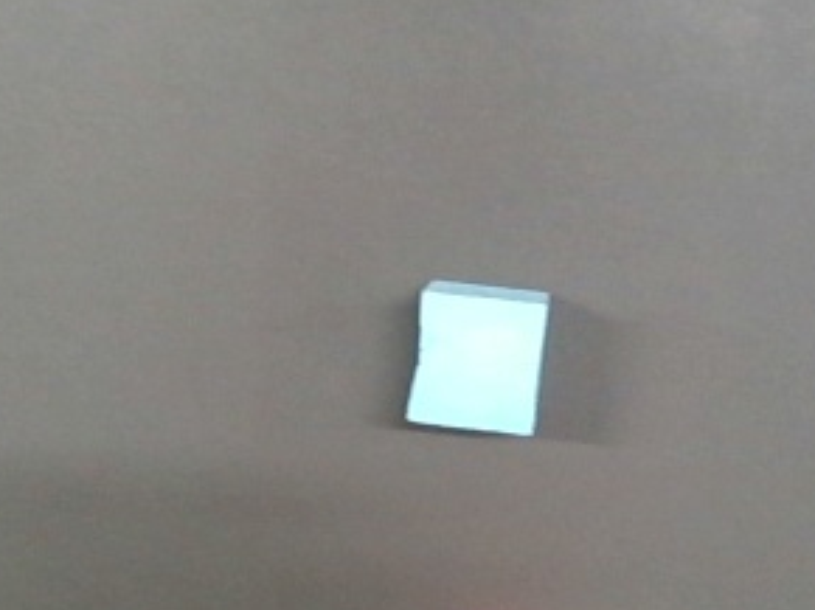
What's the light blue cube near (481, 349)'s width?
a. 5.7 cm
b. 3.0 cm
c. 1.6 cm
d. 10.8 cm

a

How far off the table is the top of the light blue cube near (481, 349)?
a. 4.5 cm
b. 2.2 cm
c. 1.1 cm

a

